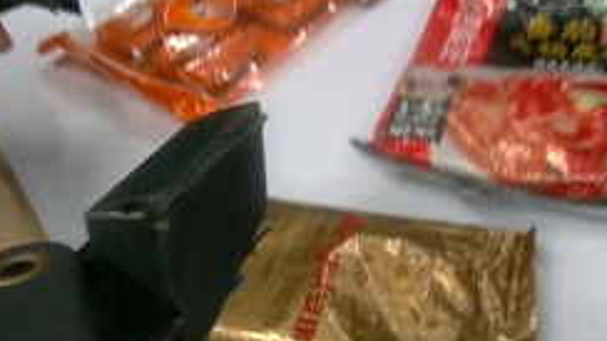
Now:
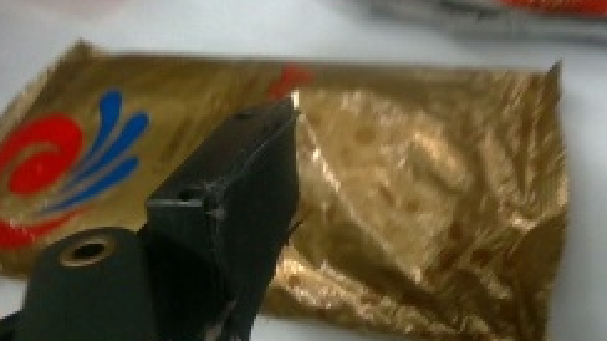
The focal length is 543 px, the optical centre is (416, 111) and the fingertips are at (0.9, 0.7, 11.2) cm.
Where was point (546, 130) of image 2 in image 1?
[524, 275]
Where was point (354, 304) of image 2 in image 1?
out of view
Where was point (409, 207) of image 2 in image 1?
[430, 325]
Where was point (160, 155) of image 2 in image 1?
[259, 275]
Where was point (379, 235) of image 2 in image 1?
out of view
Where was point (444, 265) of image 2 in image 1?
out of view
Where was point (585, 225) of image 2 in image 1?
out of view
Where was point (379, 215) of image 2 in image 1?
[410, 328]
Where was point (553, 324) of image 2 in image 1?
out of view
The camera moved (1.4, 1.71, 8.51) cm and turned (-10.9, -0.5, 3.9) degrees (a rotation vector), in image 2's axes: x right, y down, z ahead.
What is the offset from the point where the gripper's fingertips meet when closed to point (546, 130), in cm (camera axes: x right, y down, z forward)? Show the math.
Same point in image 1: (524, 275)
Lens distortion: small
Without the rotation = (524, 275) rotated by (10.9, 0.5, -3.9) degrees = (532, 160)
Disparity in y = 160 - 130 = 30 px
Pixels from centre = 160 - 111 = 49 px
Depth = (focal length * move down - pixels from centre * move ahead) / disparity = (543 * 1.71 - 49 * 8.51) / 30 = (928.53 - 416.99) / 30 = 511.54 / 30 = 17.1 cm
Right of the camera = (x - centre x) * depth / focal length = (546 - 416) * 17.1 / 543 = 4.1 cm
Down from the camera = (y - centre y) * depth / focal length = (130 - 111) * 17.1 / 543 = 0.6 cm
From the fingertips = (right, down, depth) - fingertips = (4.1, 0.6, 17.1) - (0.9, 0.7, 11.2) = (3.2, -0.1, 5.9) cm
If I closed now, would that point be between the fingertips? no
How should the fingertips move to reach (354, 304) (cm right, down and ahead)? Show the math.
Same point in image 1: out of view, so can't triangulate
Depth by eye: about 13.4 cm
Right of the camera = (x - centre x) * depth / focal length = (354 - 416) * 13.4 / 543 = -1.5 cm
Down from the camera = (y - centre y) * depth / focal length = (304 - 111) * 13.4 / 543 = 4.8 cm
From the fingertips = (right, down, depth) - fingertips = (-1.5, 4.8, 13.4) - (0.9, 0.7, 11.2) = (-2.4, 4.1, 2.2) cm
If I closed now, would that point be between the fingertips? no
